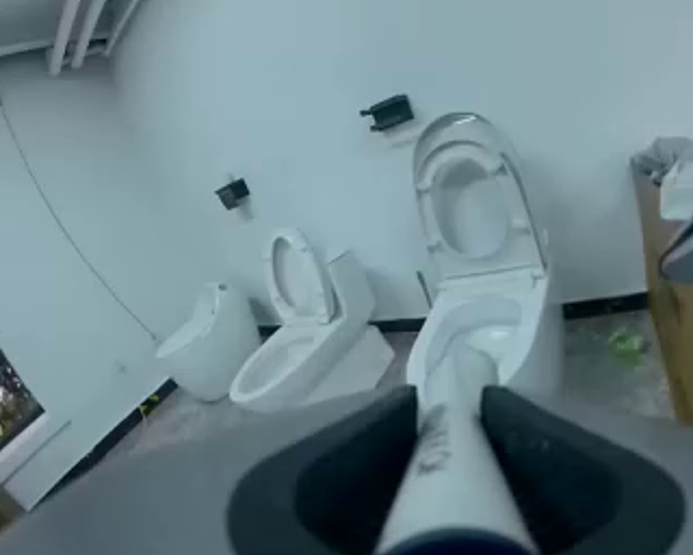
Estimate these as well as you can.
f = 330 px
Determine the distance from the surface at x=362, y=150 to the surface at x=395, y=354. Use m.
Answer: 1.03
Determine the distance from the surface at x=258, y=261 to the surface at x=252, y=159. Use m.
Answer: 0.70
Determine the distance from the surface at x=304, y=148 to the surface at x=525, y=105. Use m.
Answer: 1.04
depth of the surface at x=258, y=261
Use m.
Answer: 2.23
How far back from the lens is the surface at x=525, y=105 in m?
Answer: 0.89
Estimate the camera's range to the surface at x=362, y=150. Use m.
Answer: 1.36
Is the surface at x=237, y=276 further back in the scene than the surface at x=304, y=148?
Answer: yes
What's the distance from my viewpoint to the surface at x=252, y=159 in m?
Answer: 1.79
